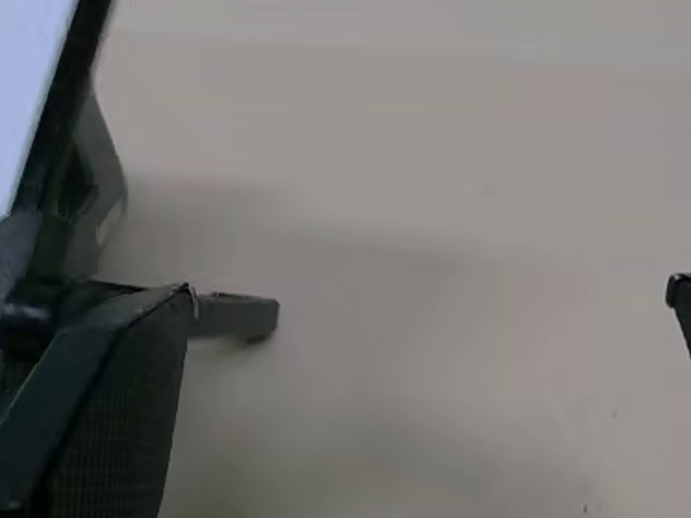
[request] How much farther into the scene does the point at 91,37 lie than the point at 123,430, in cm? Tell me briefly.
[reply] 5.0 cm more distance.
[request] is the point at 49,276 behind the point at 100,502 depth-wise
[reply] yes
[request] please estimate depth for the point at 76,431
Answer in cm. Answer in a sentence.
[reply] The point at 76,431 sits about 6.4 cm away.
[request] Camera-to-point at 149,415 range, in cm? Tell me briefly.
[reply] Maybe 8.3 cm.
[request] Estimate depth: the point at 0,433. Answer in cm. Tell me briefly.
[reply] Depth: 6.3 cm.
[request] The point at 49,276 is how far from the point at 149,415, in cm? Tell me briefly.
[reply] Roughly 4.0 cm in a straight line.
[request] How far apart are the point at 123,430 and the point at 91,37 in real space, point to point, in cm? Tell me briefly.
[reply] Roughly 7.7 cm.
[request] What's the spatial distance between the point at 0,433 and the point at 100,502, in cm? Tell me briefly.
[reply] 1.2 cm or so.
